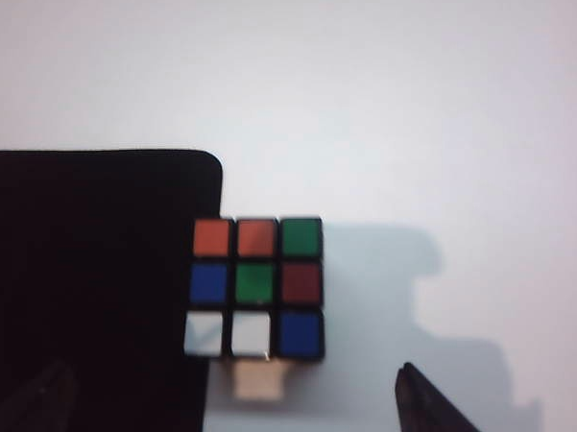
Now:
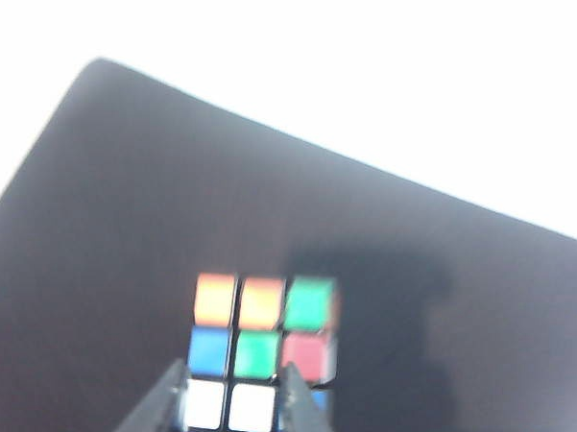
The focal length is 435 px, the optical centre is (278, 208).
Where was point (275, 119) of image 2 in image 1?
out of view
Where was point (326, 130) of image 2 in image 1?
out of view
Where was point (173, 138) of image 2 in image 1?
out of view
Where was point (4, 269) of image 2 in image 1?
out of view
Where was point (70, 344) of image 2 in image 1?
out of view
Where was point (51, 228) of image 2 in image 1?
out of view
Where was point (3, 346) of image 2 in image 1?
out of view
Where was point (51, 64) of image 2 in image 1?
out of view
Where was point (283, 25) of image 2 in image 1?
out of view
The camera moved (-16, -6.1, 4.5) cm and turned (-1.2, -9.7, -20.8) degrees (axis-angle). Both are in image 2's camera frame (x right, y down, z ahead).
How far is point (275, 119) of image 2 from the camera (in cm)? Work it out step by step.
Same point in image 1: out of view, so can't triangulate
Estimated depth ~ 26.4 cm
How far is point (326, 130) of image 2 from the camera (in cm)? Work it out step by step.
Same point in image 1: out of view, so can't triangulate
Estimated depth ~ 25.8 cm
